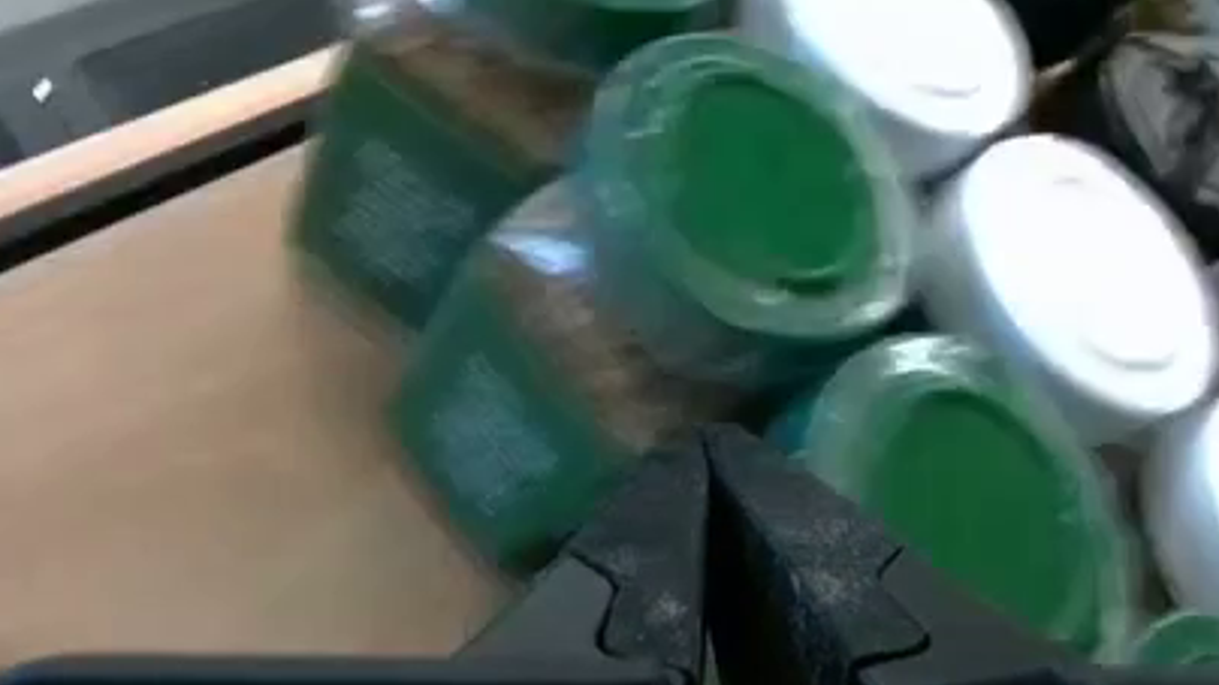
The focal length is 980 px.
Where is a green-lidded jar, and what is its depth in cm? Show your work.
Location: (927, 439)
Opposite edges: (839, 368), (1130, 589)
Size in the image = √((1130 - 839)² + (589 - 368)²) = 365 px
Real size ≈ 4.3 cm
Depth = focal length · real size / size in the image = 980 · 4.3 / 365 = 11.5 cm
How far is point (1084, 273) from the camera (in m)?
0.13
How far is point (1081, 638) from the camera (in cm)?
10.6
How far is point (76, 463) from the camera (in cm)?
17.0
